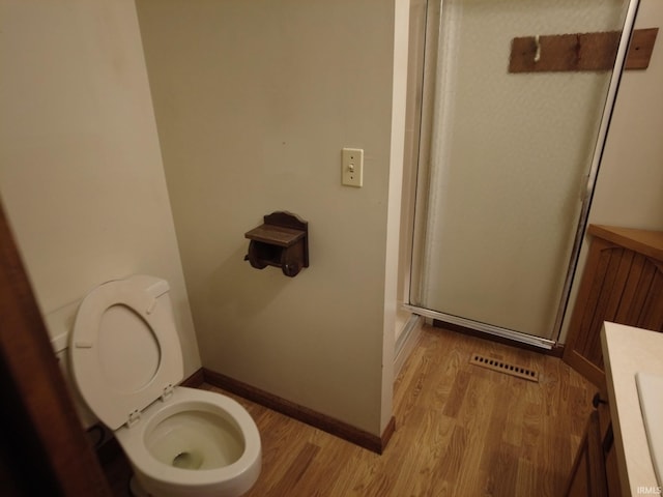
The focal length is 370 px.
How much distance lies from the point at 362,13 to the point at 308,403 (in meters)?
1.54

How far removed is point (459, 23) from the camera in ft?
5.80

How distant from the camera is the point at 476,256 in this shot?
6.98ft

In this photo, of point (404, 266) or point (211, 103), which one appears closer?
point (211, 103)

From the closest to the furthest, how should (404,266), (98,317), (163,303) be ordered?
(98,317) < (163,303) < (404,266)

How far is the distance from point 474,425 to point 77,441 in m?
1.75

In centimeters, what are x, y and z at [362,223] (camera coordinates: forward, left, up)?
(125, -10, 9)

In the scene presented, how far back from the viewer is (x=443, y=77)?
1.87 metres

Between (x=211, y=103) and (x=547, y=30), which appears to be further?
(x=547, y=30)

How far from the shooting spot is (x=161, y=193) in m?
1.59

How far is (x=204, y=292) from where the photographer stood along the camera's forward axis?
1.75 meters

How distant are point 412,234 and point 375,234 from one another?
3.37 feet

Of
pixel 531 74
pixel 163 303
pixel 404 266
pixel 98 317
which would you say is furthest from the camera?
pixel 404 266

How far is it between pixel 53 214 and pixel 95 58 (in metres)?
0.55

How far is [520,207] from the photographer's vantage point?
1.92 metres

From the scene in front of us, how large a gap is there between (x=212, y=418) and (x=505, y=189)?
1733mm

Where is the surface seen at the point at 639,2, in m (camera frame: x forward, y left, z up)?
(1.44, -1.20, 0.96)

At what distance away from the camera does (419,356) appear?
2188mm

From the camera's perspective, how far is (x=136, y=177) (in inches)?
57.7

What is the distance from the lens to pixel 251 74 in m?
1.25

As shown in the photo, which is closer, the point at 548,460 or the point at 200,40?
the point at 200,40

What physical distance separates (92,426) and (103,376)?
345 mm

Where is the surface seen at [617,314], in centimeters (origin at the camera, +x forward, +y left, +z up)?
(176, -136, -31)
